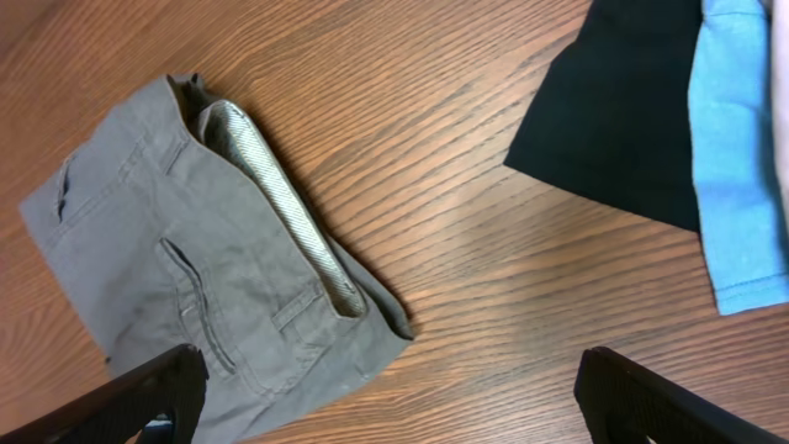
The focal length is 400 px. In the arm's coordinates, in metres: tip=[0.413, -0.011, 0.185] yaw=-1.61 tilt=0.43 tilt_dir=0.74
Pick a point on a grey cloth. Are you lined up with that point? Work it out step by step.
Grey cloth: pixel (192, 257)
Going straight down, the gripper lands at: (477, 236)
Offset right in the picture ≈ -0.229 m
Offset up in the picture ≈ -0.028 m
Picture right, in the arm's axes = (cos(yaw), sin(yaw)) = (cos(-1.61), sin(-1.61)) = (-0.039, -0.999)
Picture up, in the arm's axes = (-sin(yaw), cos(yaw)) = (0.999, -0.039)
Move = offset right × picture right + offset up × picture up = -0.229 × (-0.039, -0.999) + (-0.028) × (0.999, -0.039) = (-0.019, 0.230) m
Goal = tip + move = (0.413, -0.011) + (-0.019, 0.230) = (0.394, 0.219) m
Length of the move = √((-0.019)² + 0.230²) = 0.231 m
Lined up (within 0.02 m)? 0.231 ≥ 0.02, so no
